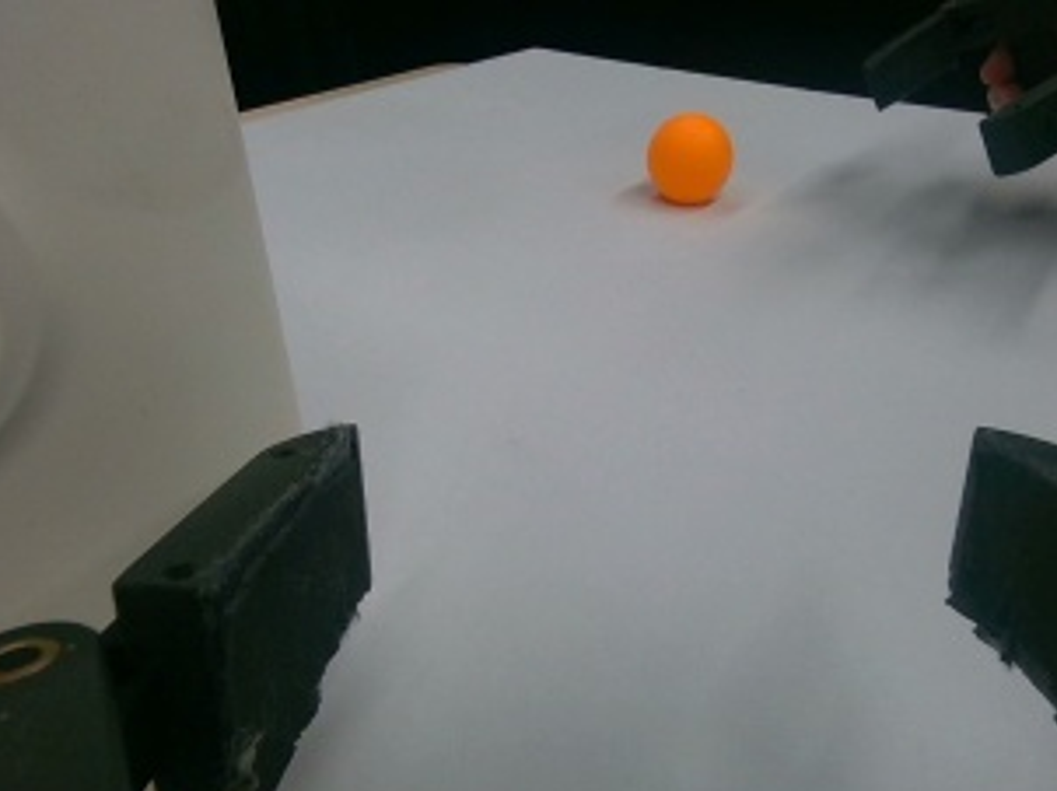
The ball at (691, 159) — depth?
0.345 m

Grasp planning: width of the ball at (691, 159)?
0.039 m

